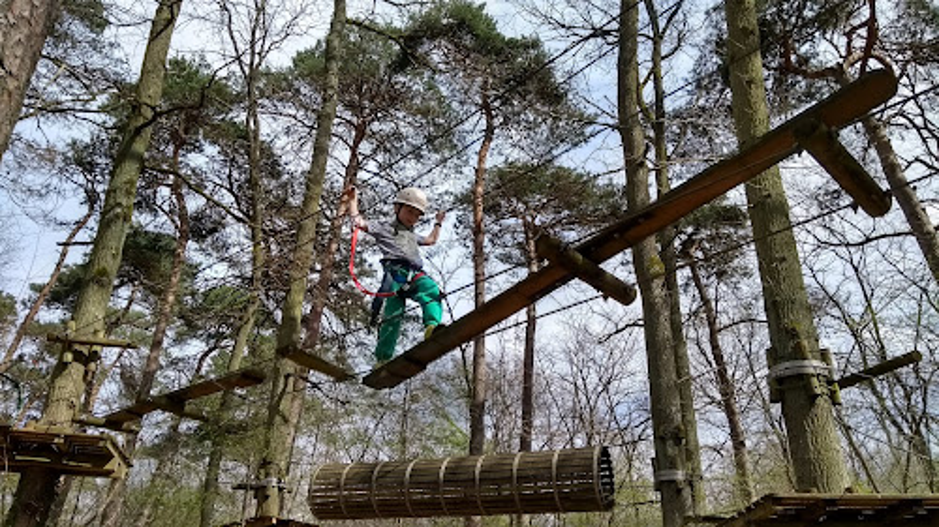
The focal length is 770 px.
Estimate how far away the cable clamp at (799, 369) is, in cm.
424.6
